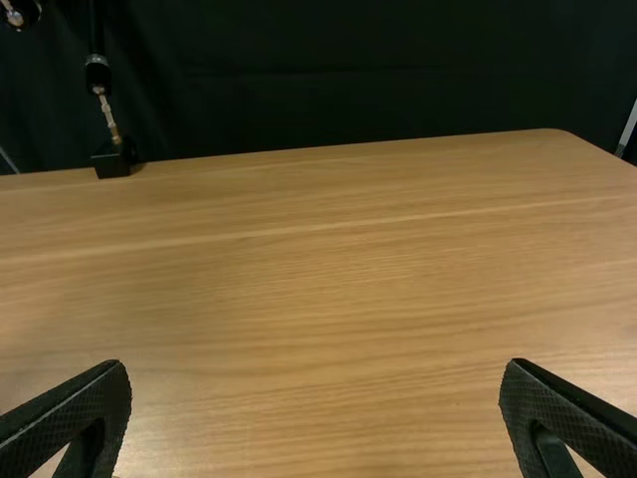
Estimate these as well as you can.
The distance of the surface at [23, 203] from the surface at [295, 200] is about 14 inches.
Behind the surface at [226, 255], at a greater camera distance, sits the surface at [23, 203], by 5 inches.
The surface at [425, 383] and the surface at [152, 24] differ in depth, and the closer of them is the surface at [425, 383].
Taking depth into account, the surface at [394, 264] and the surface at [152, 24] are 21 inches apart.
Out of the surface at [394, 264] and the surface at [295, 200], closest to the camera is the surface at [394, 264].
